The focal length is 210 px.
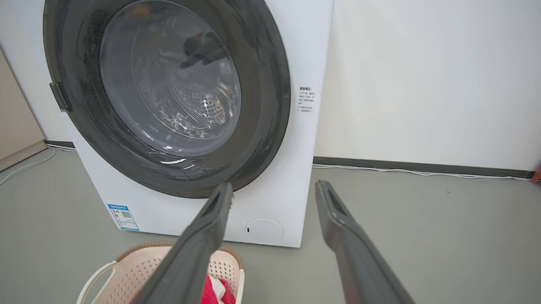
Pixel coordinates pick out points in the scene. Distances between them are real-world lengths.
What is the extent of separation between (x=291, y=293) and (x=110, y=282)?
1.344ft

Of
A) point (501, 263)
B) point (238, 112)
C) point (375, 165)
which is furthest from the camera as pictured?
point (375, 165)

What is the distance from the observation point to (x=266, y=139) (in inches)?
15.77

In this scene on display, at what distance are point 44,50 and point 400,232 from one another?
1.045m

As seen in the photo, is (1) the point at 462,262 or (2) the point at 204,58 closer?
(2) the point at 204,58

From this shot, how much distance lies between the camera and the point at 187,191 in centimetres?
50.4

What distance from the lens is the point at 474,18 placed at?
2.165 ft

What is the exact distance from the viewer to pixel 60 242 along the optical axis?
653 millimetres

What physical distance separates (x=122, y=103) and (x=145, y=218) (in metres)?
0.358

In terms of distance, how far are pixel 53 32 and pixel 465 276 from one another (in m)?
1.107

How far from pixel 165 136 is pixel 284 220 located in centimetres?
37.1

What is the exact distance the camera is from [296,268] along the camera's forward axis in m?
0.572

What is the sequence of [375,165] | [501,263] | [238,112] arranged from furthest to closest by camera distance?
1. [375,165]
2. [501,263]
3. [238,112]

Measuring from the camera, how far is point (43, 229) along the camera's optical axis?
27.37 inches

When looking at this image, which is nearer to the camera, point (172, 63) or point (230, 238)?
point (172, 63)

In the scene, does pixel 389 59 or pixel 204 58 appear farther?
pixel 389 59

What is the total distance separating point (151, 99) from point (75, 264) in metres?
0.563

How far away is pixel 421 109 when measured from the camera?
839mm

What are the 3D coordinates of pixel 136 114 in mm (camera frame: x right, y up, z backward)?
(-309, 87, -473)

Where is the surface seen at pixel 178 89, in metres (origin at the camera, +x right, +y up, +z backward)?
(-0.202, 0.138, -0.454)

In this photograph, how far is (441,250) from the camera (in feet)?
2.037

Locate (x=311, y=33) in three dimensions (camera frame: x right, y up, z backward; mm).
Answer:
(69, 201, -349)

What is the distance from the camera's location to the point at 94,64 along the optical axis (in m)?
0.399
